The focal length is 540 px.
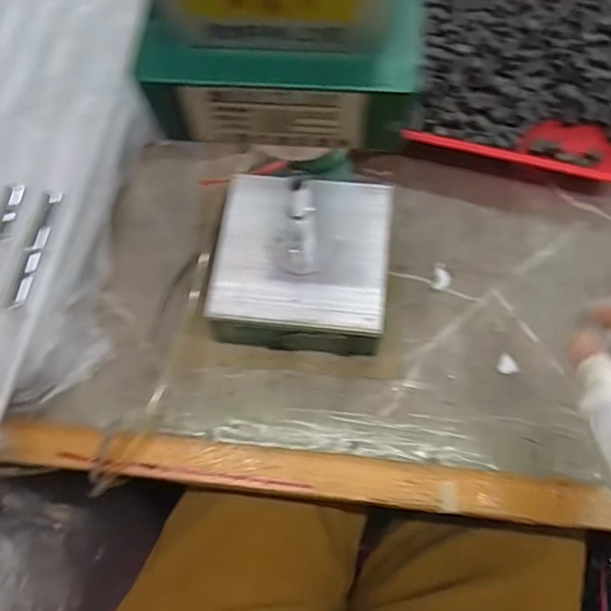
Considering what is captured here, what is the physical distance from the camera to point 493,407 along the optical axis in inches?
15.42

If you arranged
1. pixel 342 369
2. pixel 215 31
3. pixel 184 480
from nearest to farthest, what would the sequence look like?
pixel 215 31
pixel 184 480
pixel 342 369

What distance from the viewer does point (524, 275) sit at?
0.43 metres

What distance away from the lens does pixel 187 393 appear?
40.4 cm

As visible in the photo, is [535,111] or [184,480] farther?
[535,111]

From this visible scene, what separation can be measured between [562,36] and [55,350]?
48.8cm

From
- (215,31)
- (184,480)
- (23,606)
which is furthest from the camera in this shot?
(23,606)

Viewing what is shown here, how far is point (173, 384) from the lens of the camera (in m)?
0.40

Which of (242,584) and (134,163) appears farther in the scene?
(134,163)

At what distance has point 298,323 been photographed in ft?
1.23

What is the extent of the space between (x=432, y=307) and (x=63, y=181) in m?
0.30

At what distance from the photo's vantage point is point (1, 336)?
368 millimetres

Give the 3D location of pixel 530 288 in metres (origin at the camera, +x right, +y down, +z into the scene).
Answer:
(0.176, -0.014, 0.425)

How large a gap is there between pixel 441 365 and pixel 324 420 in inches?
3.82

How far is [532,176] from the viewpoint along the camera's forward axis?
1.520 ft

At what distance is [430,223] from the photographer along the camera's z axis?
1.471 feet

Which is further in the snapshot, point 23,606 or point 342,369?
point 23,606

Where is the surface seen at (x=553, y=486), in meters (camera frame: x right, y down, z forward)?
(0.160, 0.117, 0.349)

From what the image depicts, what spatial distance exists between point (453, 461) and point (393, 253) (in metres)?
0.16

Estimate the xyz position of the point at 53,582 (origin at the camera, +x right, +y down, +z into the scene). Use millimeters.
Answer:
(-231, 254, 495)

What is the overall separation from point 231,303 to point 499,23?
350 mm

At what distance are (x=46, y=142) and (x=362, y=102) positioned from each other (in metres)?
0.35

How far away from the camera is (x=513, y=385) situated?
396 mm
